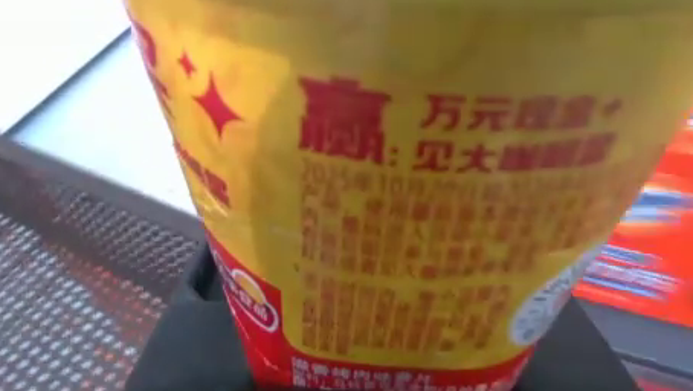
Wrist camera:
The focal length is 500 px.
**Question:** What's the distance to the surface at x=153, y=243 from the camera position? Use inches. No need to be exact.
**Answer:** About 15 in

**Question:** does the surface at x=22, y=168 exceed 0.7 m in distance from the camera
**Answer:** No

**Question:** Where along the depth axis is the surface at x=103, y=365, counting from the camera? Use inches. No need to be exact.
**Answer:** About 15 in

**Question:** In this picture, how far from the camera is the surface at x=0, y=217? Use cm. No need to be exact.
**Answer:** About 45 cm

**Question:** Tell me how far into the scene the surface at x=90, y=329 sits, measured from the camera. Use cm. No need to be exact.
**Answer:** About 39 cm

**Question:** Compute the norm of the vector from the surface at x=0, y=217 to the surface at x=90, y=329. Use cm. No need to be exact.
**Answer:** About 16 cm

